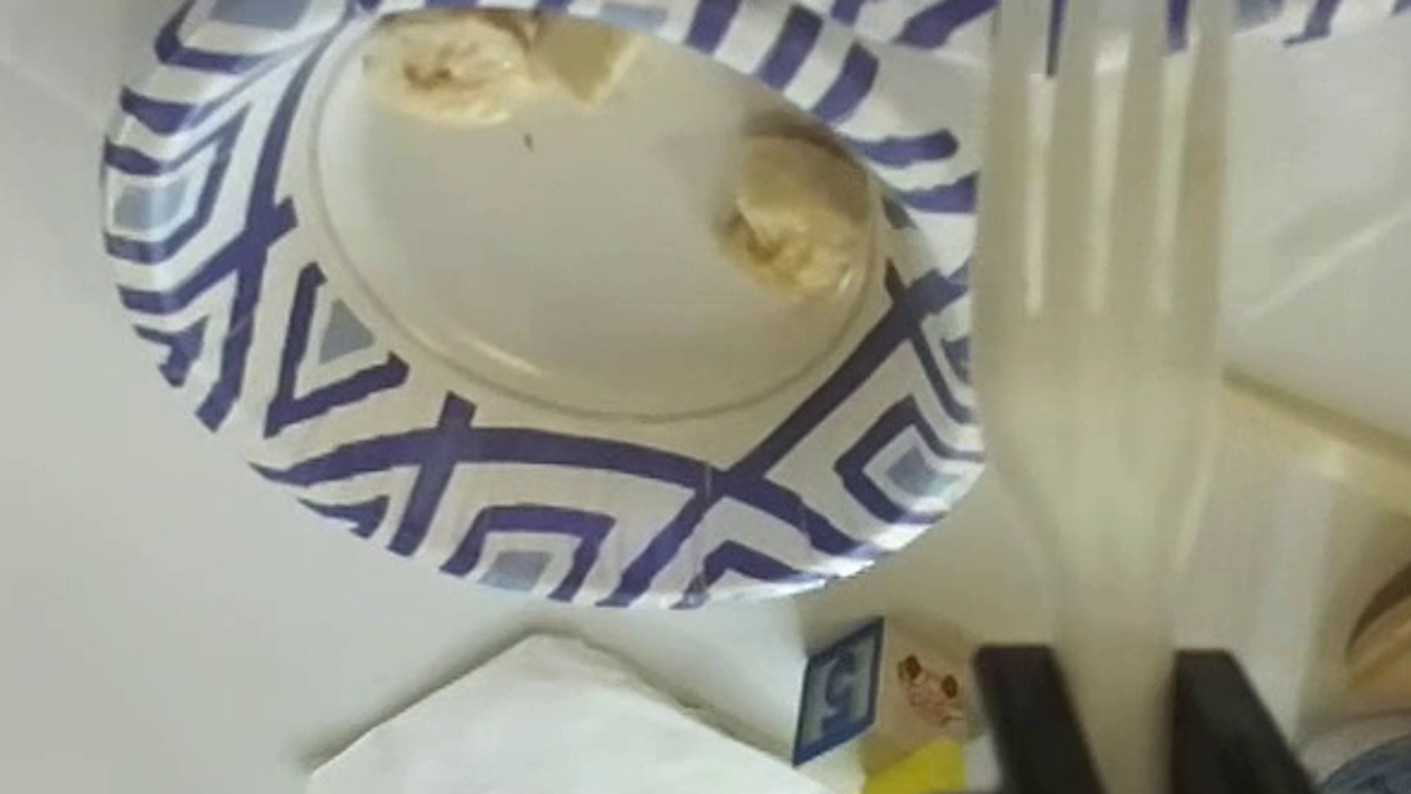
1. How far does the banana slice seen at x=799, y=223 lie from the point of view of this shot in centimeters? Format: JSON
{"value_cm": 28.3}
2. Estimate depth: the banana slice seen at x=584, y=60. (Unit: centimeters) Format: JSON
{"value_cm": 25.9}
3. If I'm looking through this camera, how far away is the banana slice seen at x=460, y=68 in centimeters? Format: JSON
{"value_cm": 26.8}
